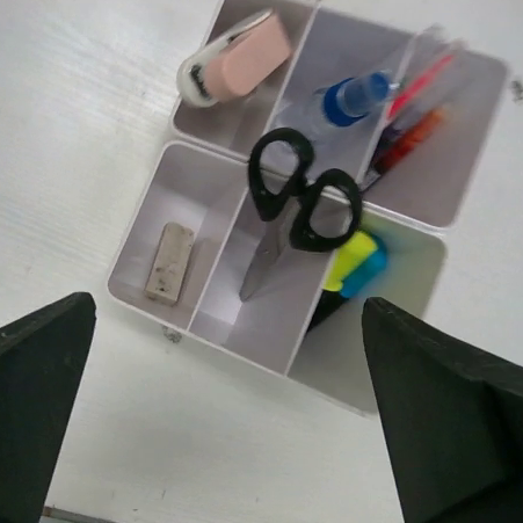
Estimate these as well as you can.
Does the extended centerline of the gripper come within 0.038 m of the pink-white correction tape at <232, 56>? yep
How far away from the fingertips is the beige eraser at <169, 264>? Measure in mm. The fingertips are 156 mm from the beige eraser at <169, 264>.
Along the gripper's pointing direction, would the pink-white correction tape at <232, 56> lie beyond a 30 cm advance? nope
